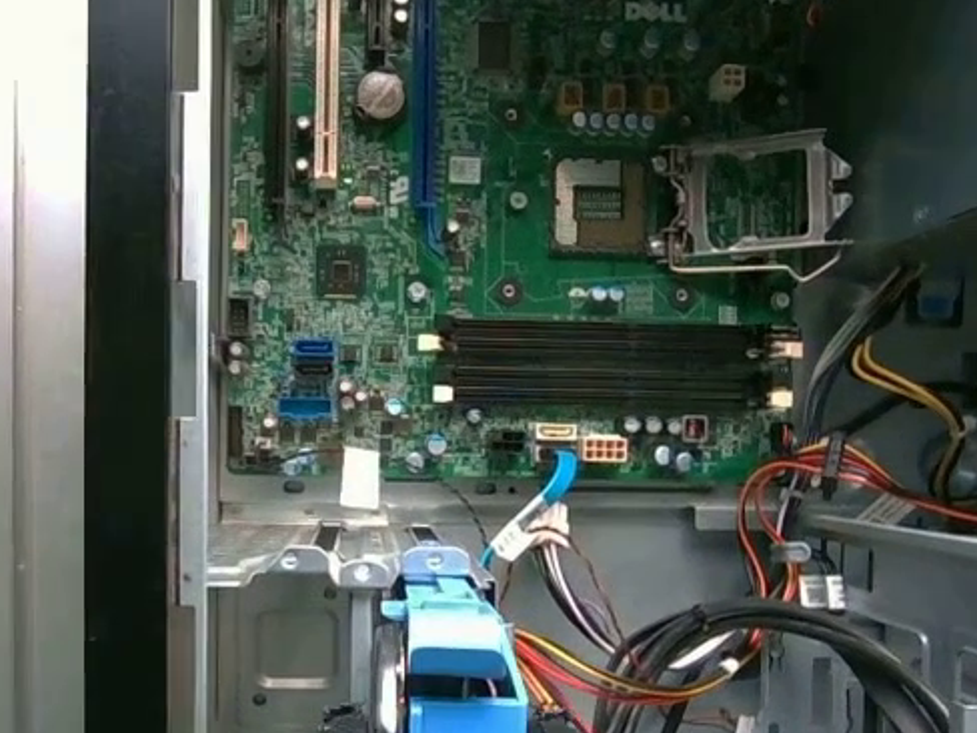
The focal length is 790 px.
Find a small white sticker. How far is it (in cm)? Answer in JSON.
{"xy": [359, 479], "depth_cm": 28.6}
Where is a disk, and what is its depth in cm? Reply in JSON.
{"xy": [459, 729], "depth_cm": 13.5}
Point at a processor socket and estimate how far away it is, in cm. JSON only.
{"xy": [607, 203], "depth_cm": 33.6}
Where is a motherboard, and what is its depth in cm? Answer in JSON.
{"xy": [549, 231], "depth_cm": 33.6}
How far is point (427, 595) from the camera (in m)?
0.182
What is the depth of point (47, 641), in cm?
34.9
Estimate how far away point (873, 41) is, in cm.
30.0
